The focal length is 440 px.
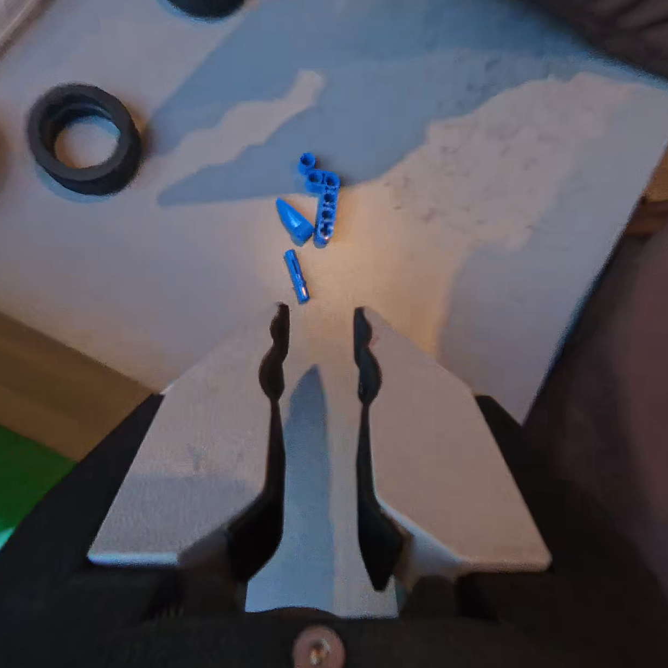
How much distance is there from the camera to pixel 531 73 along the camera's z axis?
240mm

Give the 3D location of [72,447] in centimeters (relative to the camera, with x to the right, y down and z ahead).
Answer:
(-11.0, 4.8, 17.8)

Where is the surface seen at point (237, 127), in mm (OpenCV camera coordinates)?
(-46, -96, 208)

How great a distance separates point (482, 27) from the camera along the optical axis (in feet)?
0.78

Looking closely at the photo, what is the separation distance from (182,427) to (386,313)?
140 mm

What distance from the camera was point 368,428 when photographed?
0.09 metres

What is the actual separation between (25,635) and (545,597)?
6.8 centimetres

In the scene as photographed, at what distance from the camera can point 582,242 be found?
0.23 m

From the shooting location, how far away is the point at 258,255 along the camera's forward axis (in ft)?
0.67

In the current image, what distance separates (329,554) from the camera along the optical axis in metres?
0.19

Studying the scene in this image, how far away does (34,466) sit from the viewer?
0.459 ft

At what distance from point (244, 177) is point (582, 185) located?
0.18 m

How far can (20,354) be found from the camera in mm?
179

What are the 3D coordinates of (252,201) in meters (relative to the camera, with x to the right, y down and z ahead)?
(-0.039, -0.061, 0.205)

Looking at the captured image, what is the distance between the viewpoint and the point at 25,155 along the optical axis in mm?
189

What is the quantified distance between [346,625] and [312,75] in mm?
232

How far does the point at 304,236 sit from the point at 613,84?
0.19 m
